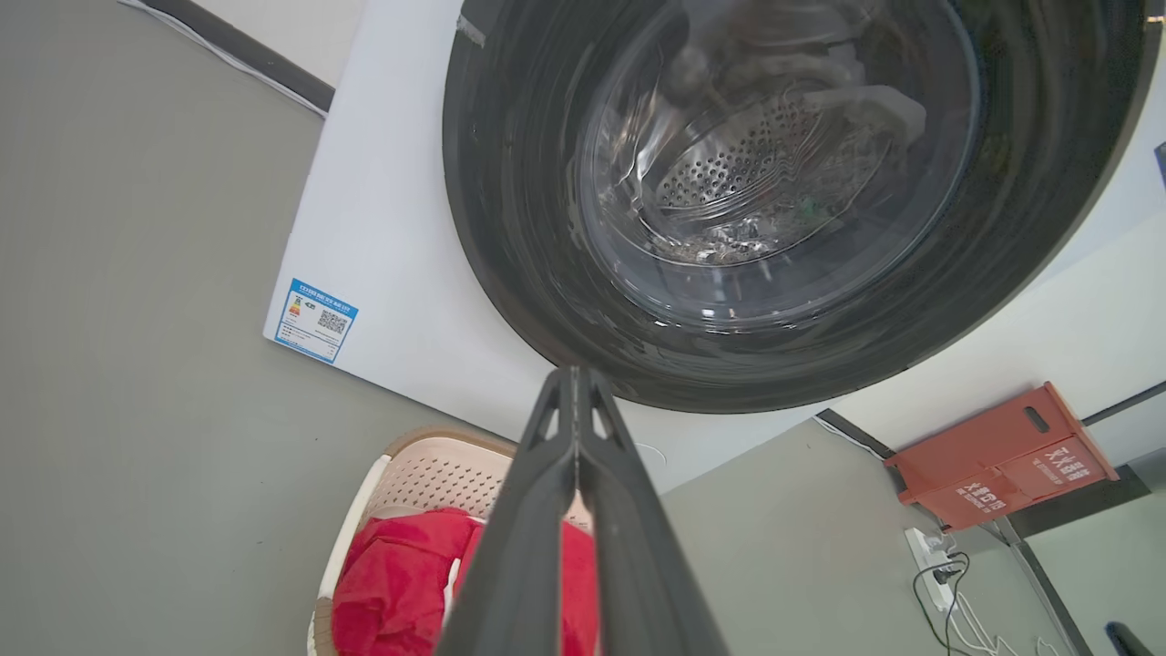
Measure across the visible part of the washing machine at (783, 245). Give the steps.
Physical size ≈ 65.7 cm
Opposite edges: (288, 245), (1064, 245)
Apparent size = 1064 - 288 = 776 px
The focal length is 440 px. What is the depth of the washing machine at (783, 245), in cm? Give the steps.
Depth = focal length * physical size / apparent size = 440 * 65.7 / 776 = 37.3 cm
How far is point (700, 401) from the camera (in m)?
0.468
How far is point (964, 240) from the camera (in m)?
0.356
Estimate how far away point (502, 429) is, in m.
0.588
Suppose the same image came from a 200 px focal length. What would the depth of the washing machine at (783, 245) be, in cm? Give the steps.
Depth = focal length * physical size / apparent size = 200 * 65.7 / 776 = 16.9 cm
